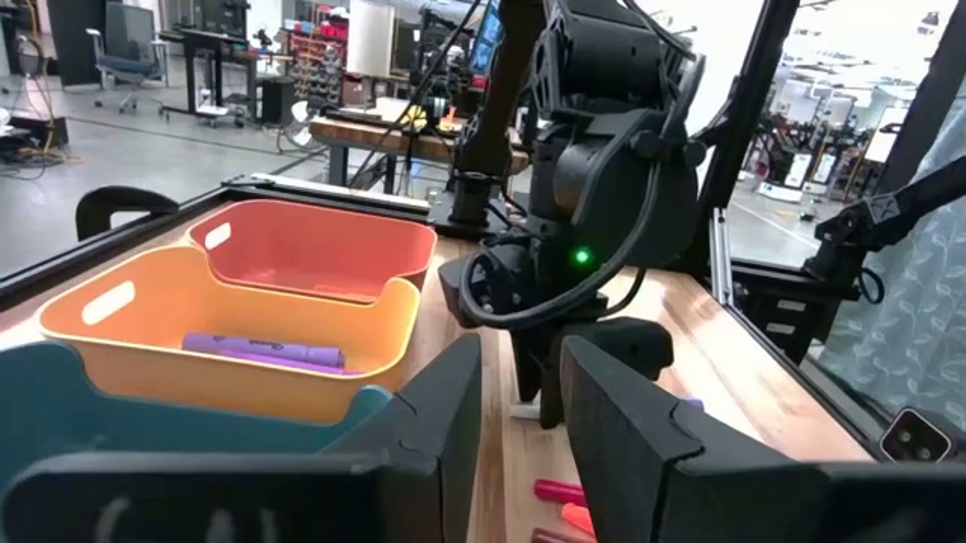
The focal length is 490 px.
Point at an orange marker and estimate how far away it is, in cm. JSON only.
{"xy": [575, 513], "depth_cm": 30.7}
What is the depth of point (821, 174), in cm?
402.6
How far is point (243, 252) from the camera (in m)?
0.54
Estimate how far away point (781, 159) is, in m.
4.13
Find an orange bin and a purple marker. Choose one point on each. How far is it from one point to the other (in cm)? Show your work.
Orange bin: pixel (126, 315), depth ~ 34.7 cm
Purple marker: pixel (310, 353), depth ~ 37.1 cm
Difference in the image plane ~ 12.8 cm
Depth difference = 37.1 - 34.7 = 2.4 cm
Distance = sqrt(difference in the image plane**2 + depth difference**2) = sqrt(12.8**2 + 2.4**2) = 13.0 cm
